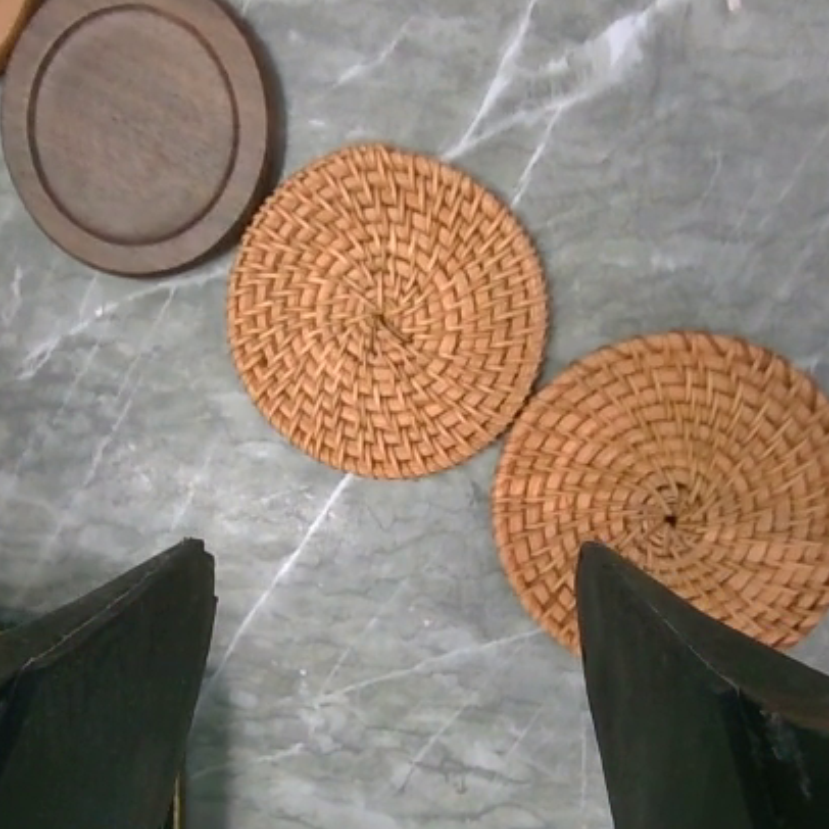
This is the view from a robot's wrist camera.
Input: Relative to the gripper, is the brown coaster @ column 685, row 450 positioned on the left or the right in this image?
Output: right
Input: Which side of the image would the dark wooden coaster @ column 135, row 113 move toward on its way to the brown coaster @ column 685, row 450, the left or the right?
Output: right
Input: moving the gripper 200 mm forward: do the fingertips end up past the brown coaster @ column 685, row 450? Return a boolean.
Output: true
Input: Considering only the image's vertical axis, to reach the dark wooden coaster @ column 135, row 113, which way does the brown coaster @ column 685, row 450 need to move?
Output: up
